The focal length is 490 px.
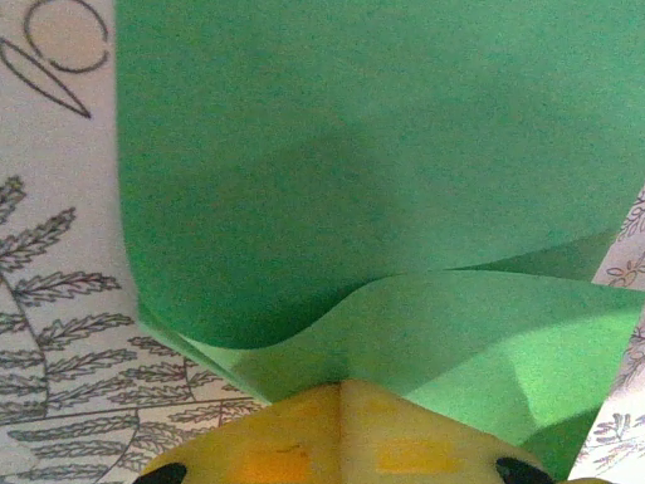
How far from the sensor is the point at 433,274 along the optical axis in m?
0.09

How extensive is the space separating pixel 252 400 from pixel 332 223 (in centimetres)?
3.5

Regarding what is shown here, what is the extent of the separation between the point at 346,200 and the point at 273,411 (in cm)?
3.6

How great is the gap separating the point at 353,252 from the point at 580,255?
58mm

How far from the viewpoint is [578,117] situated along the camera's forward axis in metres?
0.09

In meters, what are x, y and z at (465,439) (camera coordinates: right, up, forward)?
(0.020, -0.028, 0.069)

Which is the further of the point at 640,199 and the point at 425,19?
the point at 640,199

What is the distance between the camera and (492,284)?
0.304 feet

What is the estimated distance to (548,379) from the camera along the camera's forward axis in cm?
10.5

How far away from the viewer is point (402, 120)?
0.227ft

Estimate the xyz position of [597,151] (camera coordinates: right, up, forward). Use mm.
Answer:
(53, 17, 92)

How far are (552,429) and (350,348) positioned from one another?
0.06 meters

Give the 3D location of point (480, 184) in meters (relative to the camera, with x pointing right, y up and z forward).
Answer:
(0.027, 0.010, 0.082)

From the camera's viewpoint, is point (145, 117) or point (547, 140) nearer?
point (145, 117)

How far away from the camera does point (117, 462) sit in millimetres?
78

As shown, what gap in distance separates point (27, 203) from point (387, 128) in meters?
0.05

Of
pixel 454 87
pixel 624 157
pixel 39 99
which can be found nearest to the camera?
pixel 39 99

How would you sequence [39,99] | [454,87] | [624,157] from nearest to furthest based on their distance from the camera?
[39,99]
[454,87]
[624,157]

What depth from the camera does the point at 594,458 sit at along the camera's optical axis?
0.18 metres

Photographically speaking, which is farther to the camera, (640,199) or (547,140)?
(640,199)

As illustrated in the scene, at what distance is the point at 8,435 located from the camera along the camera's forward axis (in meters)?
0.07

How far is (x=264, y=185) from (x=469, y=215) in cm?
3.9

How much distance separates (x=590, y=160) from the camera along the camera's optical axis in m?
0.09
